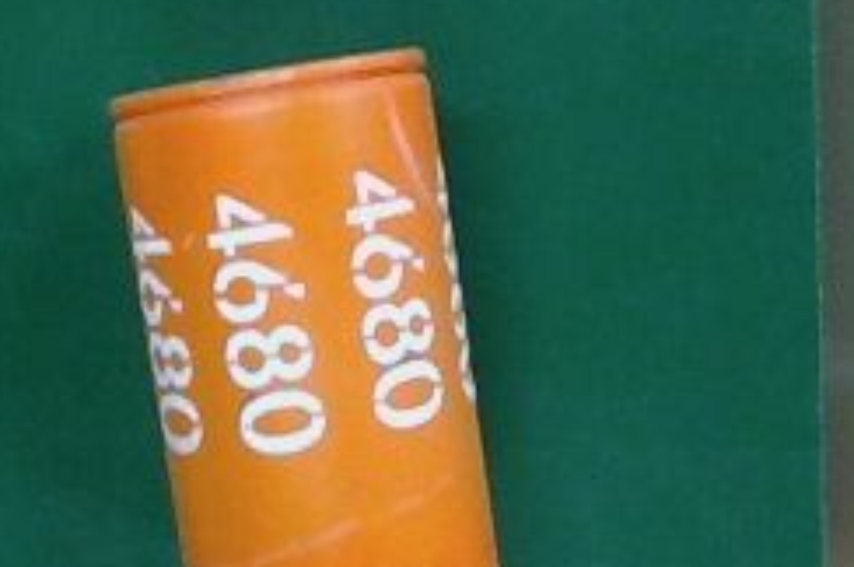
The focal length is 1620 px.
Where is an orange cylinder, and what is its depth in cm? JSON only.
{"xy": [288, 187], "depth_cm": 21.6}
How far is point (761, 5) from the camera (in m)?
0.249
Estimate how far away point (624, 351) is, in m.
0.255
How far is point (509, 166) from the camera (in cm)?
25.1
